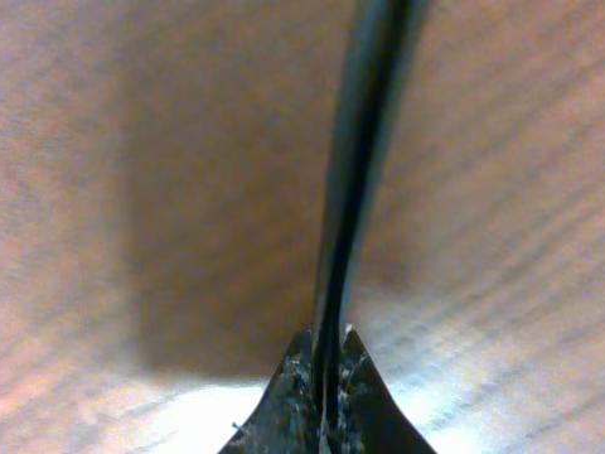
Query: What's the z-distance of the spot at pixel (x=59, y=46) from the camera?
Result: 91mm.
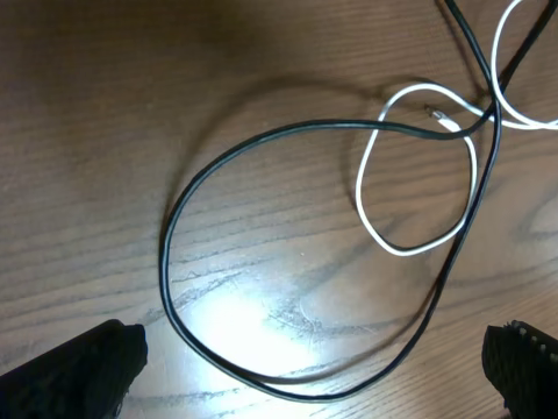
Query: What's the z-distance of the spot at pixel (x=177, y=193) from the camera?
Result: 205mm.
